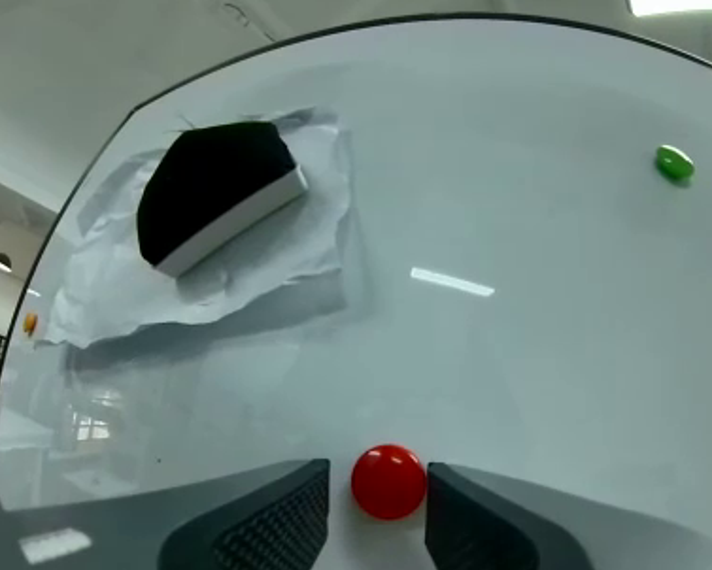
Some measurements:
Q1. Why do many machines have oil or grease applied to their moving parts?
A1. Oil or grease reduces friction and wear between parts that rub against each other.

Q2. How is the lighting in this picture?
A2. The scene is evenly lit, with a few bright reflections of lights on the glossy surface.

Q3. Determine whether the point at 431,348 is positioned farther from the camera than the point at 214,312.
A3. no

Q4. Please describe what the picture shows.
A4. A gripper's two dark jaws are on either side of a round red object on a glossy white board, which also holds a black and white eraser-like block over a torn piece of paper, a small green object and a small orange one.

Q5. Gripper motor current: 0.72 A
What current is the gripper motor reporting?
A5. The gripper motor is reporting a current of 0.72 A.

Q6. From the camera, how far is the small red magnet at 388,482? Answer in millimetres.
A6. approx. 96 millimetres

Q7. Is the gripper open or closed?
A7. Partly open, around something

